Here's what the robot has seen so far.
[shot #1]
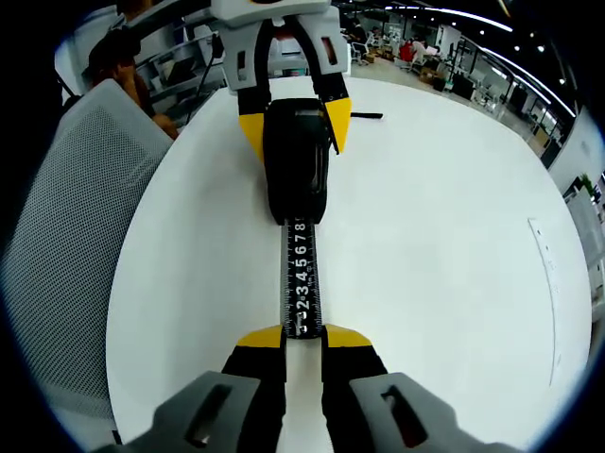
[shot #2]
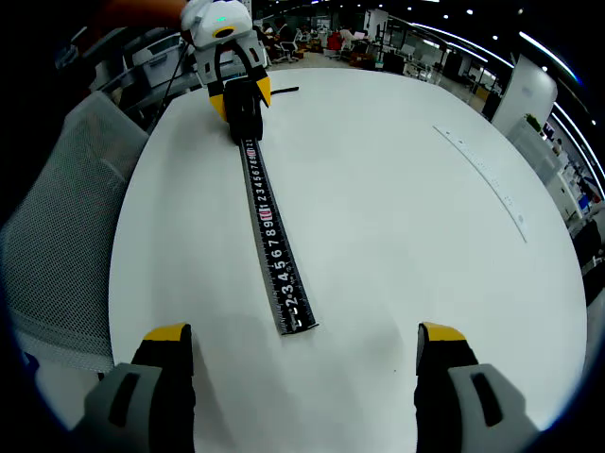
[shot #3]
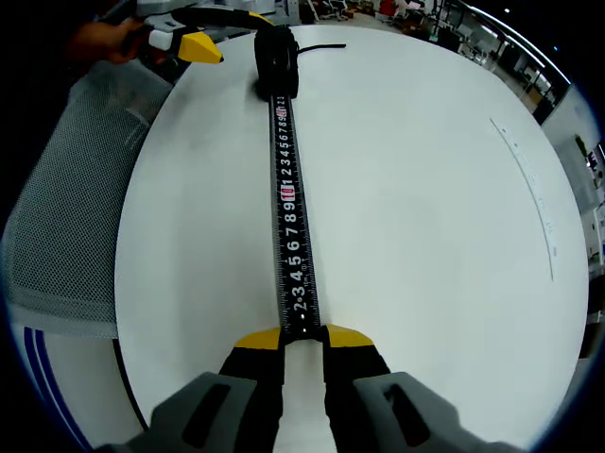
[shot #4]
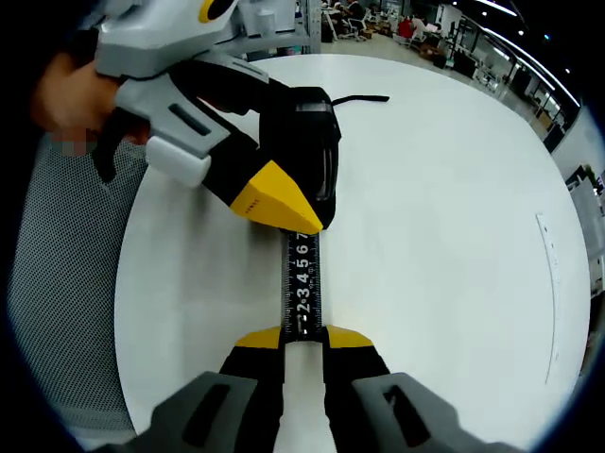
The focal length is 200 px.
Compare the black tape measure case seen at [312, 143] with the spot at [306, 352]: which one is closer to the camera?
The black tape measure case seen at [312, 143]
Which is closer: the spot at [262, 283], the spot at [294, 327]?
The spot at [294, 327]
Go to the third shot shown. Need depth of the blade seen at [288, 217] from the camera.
Approx. 5.4 inches
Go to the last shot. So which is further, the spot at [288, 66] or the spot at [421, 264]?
The spot at [288, 66]
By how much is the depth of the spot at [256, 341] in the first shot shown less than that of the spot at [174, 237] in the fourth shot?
2.8 inches
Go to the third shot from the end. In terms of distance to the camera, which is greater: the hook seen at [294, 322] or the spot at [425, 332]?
The hook seen at [294, 322]
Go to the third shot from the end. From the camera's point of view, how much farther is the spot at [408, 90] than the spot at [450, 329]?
Approx. 14.3 inches
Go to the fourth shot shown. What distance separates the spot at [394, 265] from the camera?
Approx. 5.4 inches
